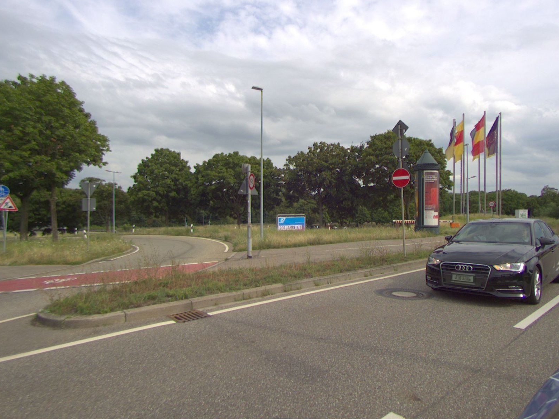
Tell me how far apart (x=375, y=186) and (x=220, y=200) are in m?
22.7

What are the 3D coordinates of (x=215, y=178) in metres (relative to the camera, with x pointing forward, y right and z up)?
(47.51, -8.78, 4.09)

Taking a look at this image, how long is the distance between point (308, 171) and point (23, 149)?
32508mm

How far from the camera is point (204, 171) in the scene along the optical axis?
50.0 m

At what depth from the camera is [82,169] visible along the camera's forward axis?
2618cm

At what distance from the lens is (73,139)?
2709 centimetres

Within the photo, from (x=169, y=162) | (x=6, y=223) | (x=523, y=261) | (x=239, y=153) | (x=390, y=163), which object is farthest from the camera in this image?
(x=6, y=223)

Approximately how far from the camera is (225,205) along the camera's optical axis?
52360mm

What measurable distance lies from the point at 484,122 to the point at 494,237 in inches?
2664

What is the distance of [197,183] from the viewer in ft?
164

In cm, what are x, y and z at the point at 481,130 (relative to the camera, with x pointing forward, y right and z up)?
(6422, 3763, 1415)

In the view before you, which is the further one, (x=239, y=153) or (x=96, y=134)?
(x=239, y=153)

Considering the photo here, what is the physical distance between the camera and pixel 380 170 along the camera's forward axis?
42707 millimetres

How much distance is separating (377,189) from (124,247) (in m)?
33.7

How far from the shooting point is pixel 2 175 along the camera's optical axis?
83.8ft

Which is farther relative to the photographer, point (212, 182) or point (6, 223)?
point (6, 223)

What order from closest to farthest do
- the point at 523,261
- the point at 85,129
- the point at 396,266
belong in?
1. the point at 523,261
2. the point at 396,266
3. the point at 85,129

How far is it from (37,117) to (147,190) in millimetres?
26765

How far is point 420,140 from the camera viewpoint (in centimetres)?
4375

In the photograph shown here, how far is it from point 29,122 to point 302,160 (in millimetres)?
31628

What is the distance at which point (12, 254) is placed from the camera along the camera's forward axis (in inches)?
659

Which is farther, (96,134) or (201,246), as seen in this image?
(96,134)

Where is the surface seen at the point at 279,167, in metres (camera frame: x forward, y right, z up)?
(48.94, -0.02, 5.68)
